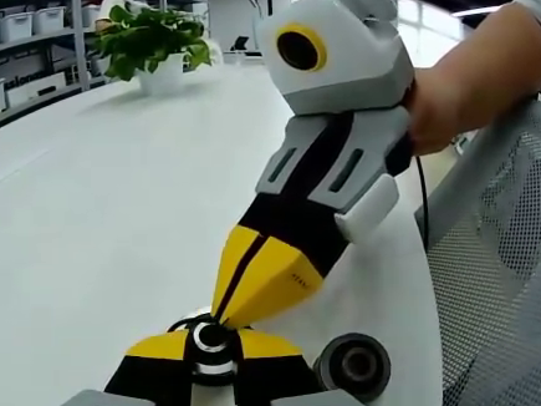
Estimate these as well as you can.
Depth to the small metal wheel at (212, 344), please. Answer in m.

0.116 m.

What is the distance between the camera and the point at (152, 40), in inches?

22.2 in.

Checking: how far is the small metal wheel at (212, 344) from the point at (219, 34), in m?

5.322 m.

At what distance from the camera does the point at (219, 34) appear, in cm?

421.5 cm.

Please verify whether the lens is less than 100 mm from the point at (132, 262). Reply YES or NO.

NO.

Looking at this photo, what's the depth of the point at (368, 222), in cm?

10.6 cm.

